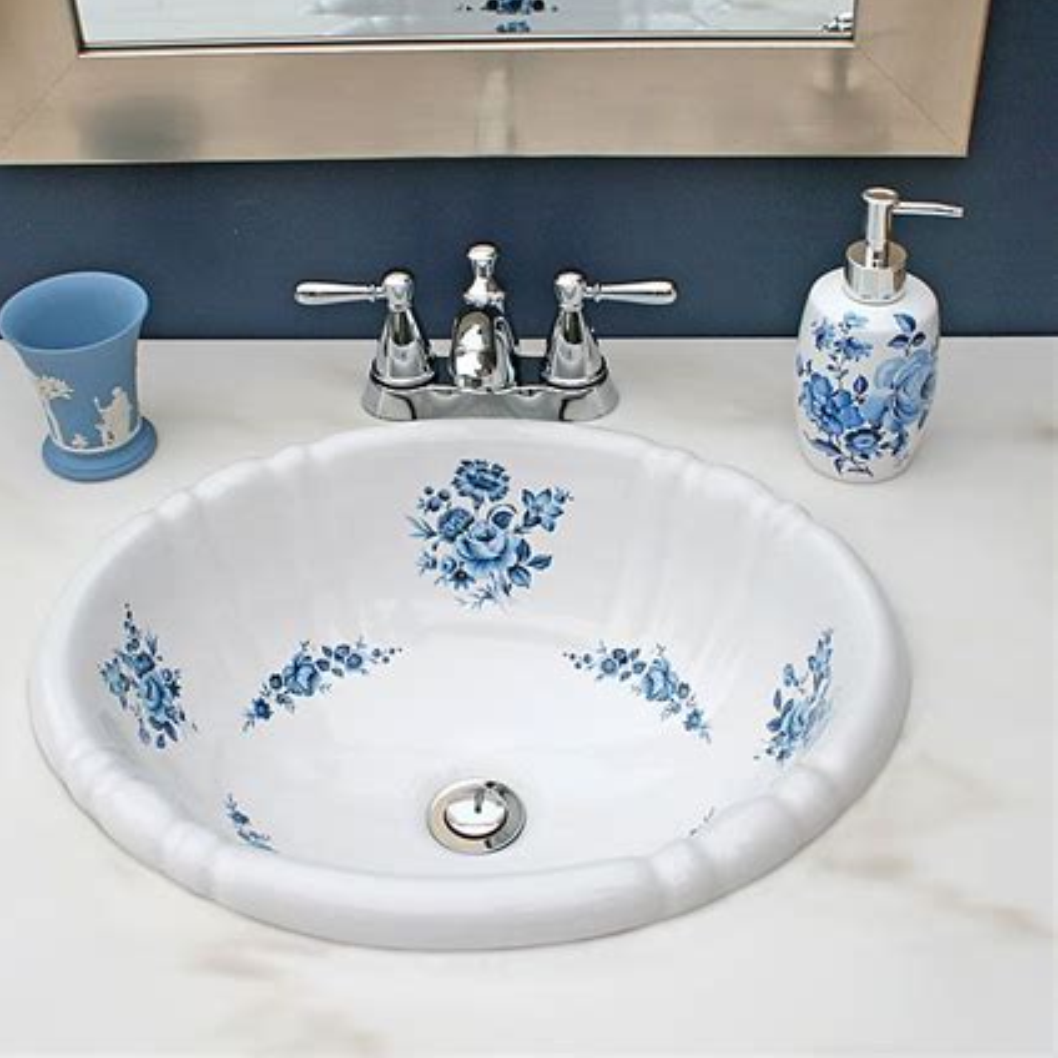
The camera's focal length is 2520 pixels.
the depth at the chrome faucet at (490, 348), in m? 1.511
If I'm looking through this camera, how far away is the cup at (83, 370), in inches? 57.8
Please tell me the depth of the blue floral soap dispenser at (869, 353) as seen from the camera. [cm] 142.8
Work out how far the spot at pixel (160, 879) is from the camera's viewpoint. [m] 1.275
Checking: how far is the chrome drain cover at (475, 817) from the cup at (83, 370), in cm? 34.4
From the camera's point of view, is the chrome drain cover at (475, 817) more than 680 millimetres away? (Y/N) Y.
